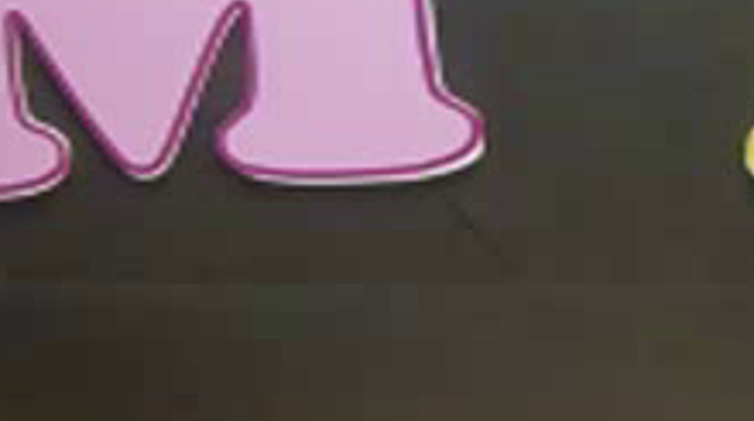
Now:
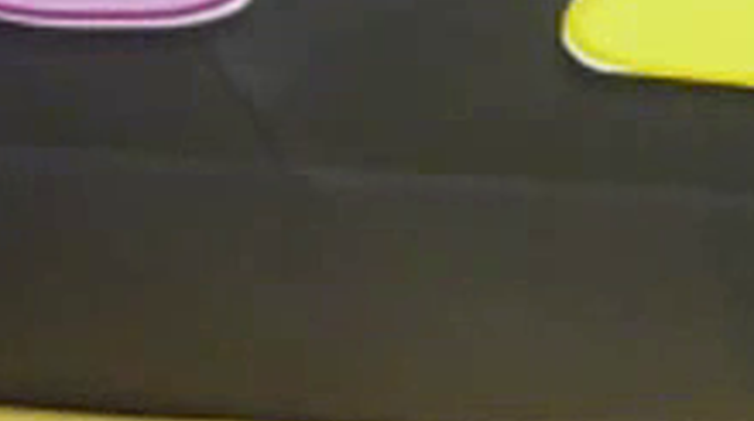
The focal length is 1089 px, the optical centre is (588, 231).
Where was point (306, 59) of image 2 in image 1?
[531, 196]
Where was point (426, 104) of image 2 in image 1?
[638, 224]
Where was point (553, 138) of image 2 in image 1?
[745, 244]
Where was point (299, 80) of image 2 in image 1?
[527, 213]
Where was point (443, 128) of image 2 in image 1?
[654, 243]
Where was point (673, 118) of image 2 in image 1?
out of view
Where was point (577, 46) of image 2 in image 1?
out of view
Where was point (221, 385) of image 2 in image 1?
out of view
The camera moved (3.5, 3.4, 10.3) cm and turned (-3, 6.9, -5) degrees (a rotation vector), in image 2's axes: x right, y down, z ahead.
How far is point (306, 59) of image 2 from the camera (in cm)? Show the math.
Match in image 1: (531, 196)
Lens distortion: too large to triangulate
Estimated depth: about 52.3 cm
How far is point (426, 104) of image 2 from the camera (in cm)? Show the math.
Match in image 1: (638, 224)
Lens distortion: too large to triangulate
Estimated depth: about 54.5 cm
